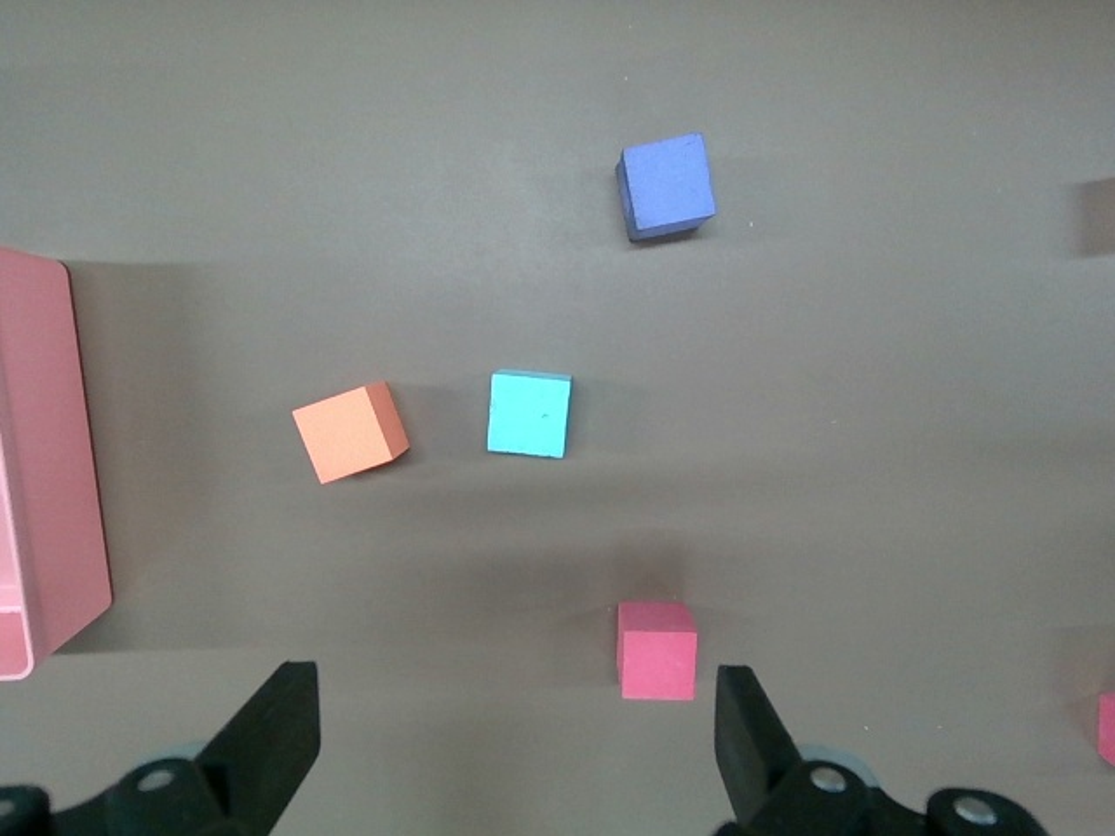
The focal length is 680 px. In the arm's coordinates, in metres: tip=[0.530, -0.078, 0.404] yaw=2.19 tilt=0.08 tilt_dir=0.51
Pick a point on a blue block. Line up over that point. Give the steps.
Blue block: at (528, 417)
Going straight down, the gripper lands at: (553, 428)
Offset right in the picture: about -0.018 m
Offset up in the picture: about 0.009 m
Picture right, in the arm's axes = (cos(yaw), sin(yaw)) = (cos(2.19), sin(2.19)) = (-0.580, 0.814)
Picture up, in the arm's axes = (-sin(yaw), cos(yaw)) = (-0.814, -0.580)
Move = offset right * picture right + offset up * picture up = -0.018 * (-0.580, 0.814) + 0.009 * (-0.814, -0.580) = (0.003, -0.020) m
New position = tip + move = (0.530, -0.078) + (0.003, -0.020) = (0.533, -0.098) m
Distance to move = sqrt(0.003^2 + (-0.020)^2) = 0.02022 m
Lined up to begin with (within 0.02 m)? 0.02022 >= 0.02, so no
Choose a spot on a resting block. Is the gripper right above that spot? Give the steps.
Resting block: at (655, 648)
Going straight down, the gripper lands at: (553, 428)
Offset right in the picture: about 0.077 m
Offset up in the picture: about -0.179 m
Picture right, in the arm's axes = (cos(yaw), sin(yaw)) = (cos(2.19), sin(2.19)) = (-0.580, 0.814)
Picture up, in the arm's axes = (-sin(yaw), cos(yaw)) = (-0.814, -0.580)
Move = offset right * picture right + offset up * picture up = 0.077 * (-0.580, 0.814) + (-0.179) * (-0.814, -0.580) = (0.101, 0.166) m
New position = tip + move = (0.530, -0.078) + (0.101, 0.166) = (0.631, 0.088) m
Distance to move = sqrt(0.101^2 + 0.166^2) = 0.194 m
Lined up (within 0.02 m)? 0.194 >= 0.02, so no
